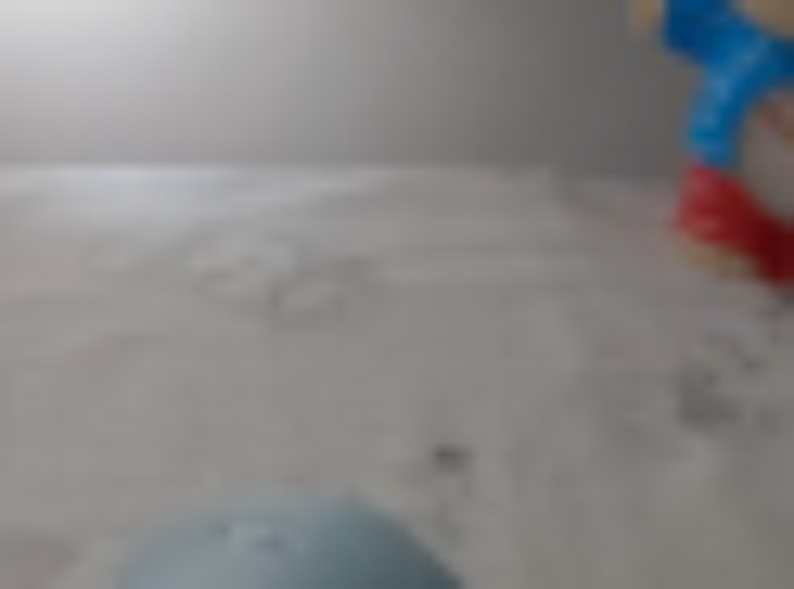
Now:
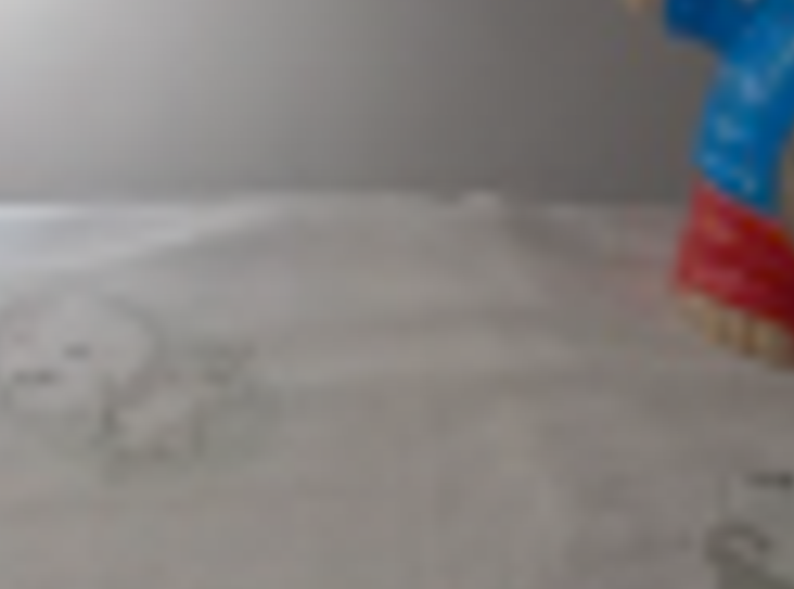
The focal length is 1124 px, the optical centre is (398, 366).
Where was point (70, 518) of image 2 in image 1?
[251, 351]
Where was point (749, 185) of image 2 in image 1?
[721, 156]
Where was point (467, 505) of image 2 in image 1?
[515, 351]
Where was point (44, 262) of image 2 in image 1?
[219, 205]
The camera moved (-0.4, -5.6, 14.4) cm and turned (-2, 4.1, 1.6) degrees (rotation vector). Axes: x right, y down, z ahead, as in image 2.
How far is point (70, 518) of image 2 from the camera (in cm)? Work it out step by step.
Match in image 1: (251, 351)
Lens distortion: too large to triangulate
Depth ~ 26.7 cm
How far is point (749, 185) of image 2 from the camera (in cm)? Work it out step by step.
Match in image 1: (721, 156)
Lens distortion: too large to triangulate
Depth ~ 32.0 cm
